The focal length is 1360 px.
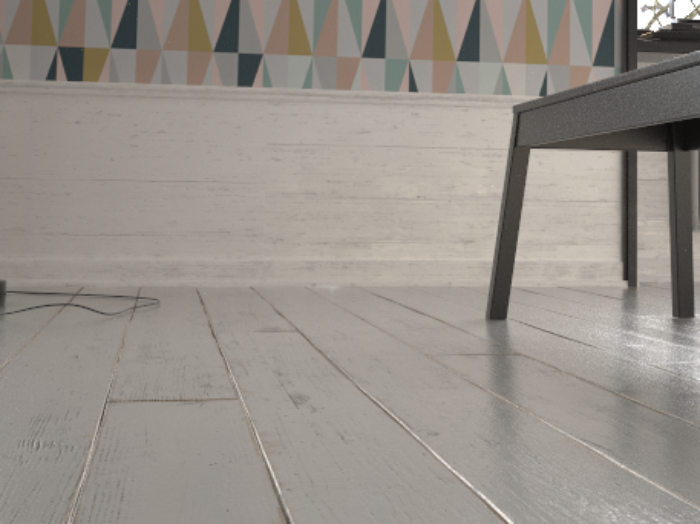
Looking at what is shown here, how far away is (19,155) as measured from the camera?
404cm

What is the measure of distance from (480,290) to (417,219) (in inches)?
13.5

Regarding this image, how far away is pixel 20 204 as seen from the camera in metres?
4.05

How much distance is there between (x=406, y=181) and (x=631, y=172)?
724 millimetres

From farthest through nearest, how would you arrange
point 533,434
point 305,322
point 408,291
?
point 408,291 > point 305,322 > point 533,434

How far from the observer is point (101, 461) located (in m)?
1.28

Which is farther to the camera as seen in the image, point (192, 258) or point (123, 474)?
point (192, 258)

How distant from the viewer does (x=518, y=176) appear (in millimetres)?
2857

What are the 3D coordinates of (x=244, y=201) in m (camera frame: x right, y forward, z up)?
(-0.32, 4.14, 0.18)

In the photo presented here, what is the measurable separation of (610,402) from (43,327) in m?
1.40

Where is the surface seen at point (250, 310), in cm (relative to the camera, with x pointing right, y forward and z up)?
(-22, 312, -10)

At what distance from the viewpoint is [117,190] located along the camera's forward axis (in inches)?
161

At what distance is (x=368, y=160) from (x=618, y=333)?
5.58ft

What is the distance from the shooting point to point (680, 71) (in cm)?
192

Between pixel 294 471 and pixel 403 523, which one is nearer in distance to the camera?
pixel 403 523

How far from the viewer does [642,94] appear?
6.80 feet

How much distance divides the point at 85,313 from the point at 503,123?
5.51 feet

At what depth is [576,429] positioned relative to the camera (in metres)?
1.45

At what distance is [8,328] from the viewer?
2.70 meters

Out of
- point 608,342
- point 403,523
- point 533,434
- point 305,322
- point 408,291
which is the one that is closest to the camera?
point 403,523

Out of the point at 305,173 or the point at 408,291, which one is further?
the point at 305,173

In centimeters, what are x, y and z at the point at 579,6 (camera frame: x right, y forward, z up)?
(74, 426, 81)

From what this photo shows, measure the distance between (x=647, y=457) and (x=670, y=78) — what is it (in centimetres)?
83
